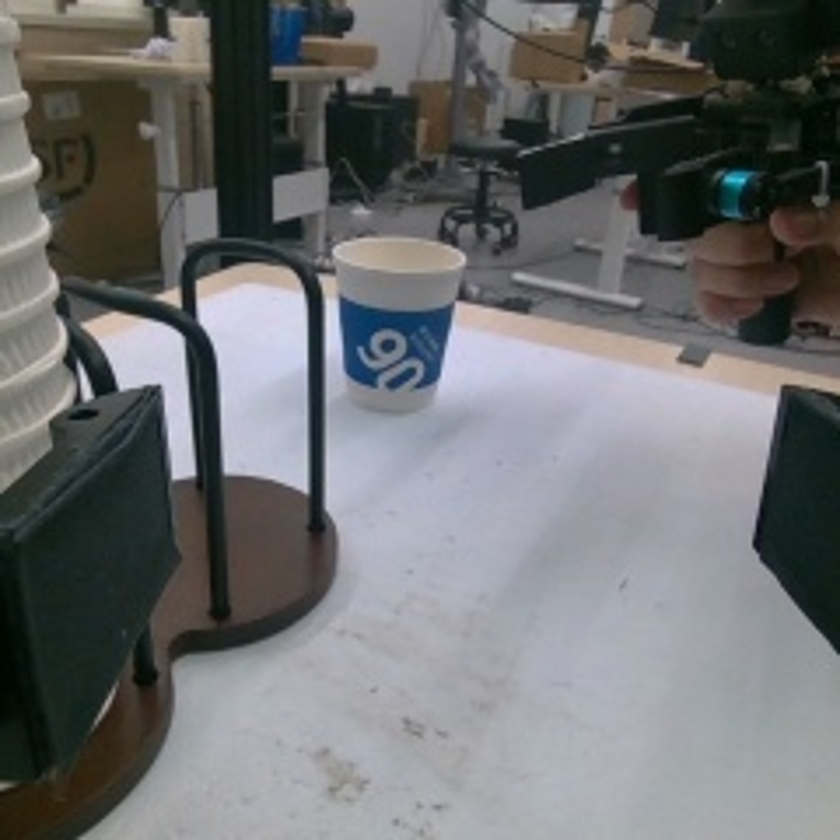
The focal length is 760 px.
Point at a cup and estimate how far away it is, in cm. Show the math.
Position in the image: (397, 376)
Endpoints: (399, 239), (399, 411)
Size in the image = 411 - 239 = 172 px
Real size ≈ 11.0 cm
Distance from the camera = focal length * real size / size in the image = 760 * 11.0 / 172 = 48.6 cm
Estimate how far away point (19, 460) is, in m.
0.18
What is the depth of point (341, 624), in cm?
30.0
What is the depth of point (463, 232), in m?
3.58
